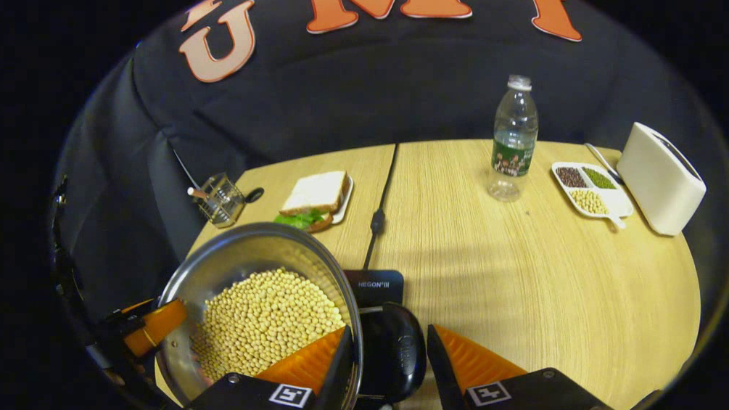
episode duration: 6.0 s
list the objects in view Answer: metal pot, beans, sandwich, bottle, divided tray, white appliance, wire holder, gripper fingers
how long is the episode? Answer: The episode is 6.0 s long.
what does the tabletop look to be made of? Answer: It looks like light-coloured wood or a wood-look laminate.
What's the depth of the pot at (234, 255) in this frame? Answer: 22.2 centimetres.
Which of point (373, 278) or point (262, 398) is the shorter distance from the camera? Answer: Point (262, 398).
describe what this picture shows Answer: A wide-angle wrist view of a light wood table with a metal pot of yellowish beans, a sandwich, a plastic bottle, a divided white tray and a white appliance, with orange and black gripper fingers at the bottom.
